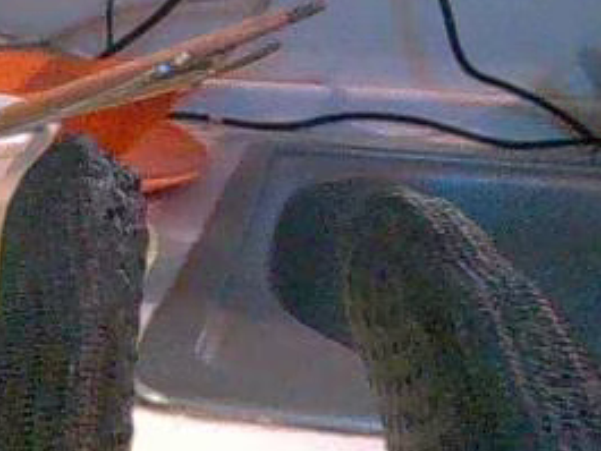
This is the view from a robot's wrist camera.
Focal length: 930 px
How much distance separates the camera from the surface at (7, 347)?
approx. 68 mm
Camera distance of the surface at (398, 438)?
approx. 92 mm
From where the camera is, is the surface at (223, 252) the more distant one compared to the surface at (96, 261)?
yes
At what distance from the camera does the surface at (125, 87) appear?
approx. 302 mm
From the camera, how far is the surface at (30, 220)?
approx. 85 mm
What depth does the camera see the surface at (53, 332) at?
approx. 70 mm
